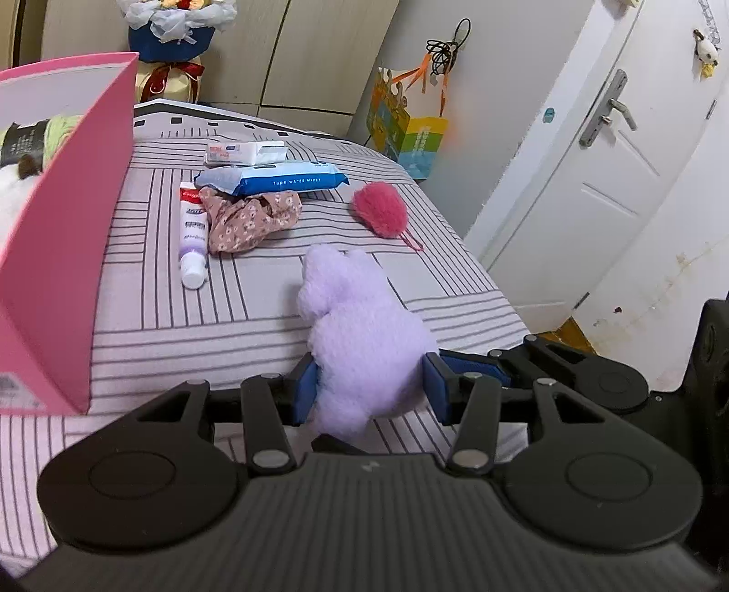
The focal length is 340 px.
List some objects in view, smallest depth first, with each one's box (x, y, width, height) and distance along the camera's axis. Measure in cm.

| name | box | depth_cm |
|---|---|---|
| white toothpaste tube | [179, 183, 29, 107] | 24.1 |
| blue wipes packet | [195, 160, 154, 36] | 28.1 |
| white toothpaste tube | [205, 140, 82, 26] | 28.1 |
| pink pom-pom | [352, 182, 56, 56] | 32.2 |
| colorful paper gift bag | [367, 54, 81, 125] | 69.1 |
| black cable | [426, 18, 45, 57] | 69.6 |

